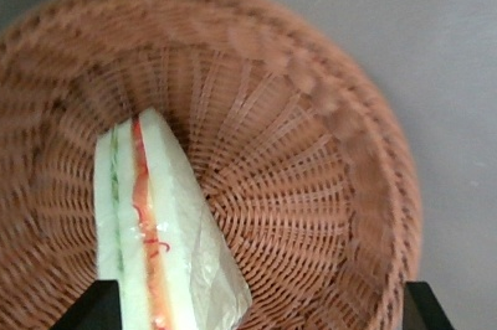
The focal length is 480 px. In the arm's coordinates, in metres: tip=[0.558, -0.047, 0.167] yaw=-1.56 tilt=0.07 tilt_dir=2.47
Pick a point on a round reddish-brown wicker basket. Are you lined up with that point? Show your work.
Round reddish-brown wicker basket: at (293, 144)
Going straight down, the gripper lands at: (292, 164)
Gap right in the image ≈ 0.001 m
Gap up in the image ≈ 0.013 m
Image right, in the arm's axes = (cos(yaw), sin(yaw)) = (cos(-1.56), sin(-1.56)) = (0.011, -1.000)
Image up, in the arm's axes = (-sin(yaw), cos(yaw)) = (1.000, 0.011)
Move = gap right × image right + gap up × image up = 0.001 × (0.011, -1.000) + 0.013 × (1.000, 0.011) = (0.013, -0.001) m
Goal = tip + move = (0.558, -0.047) + (0.013, -0.001) = (0.571, -0.048) m
Distance to move = √(0.013² + (-0.001)²) = 0.013 m
Lined up (within 0.02 m)? 0.013 < 0.02, so yes
